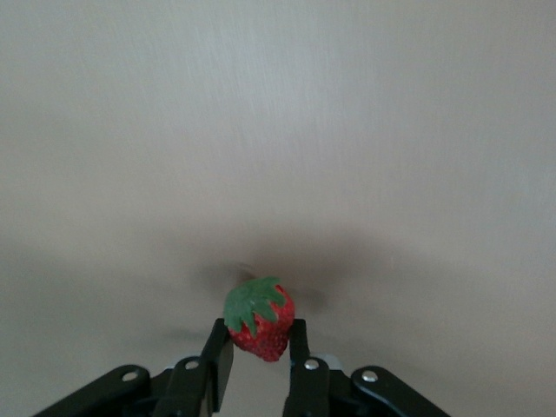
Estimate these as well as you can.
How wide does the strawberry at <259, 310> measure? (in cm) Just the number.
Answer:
2.9
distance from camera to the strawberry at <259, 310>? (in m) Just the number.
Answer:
0.136
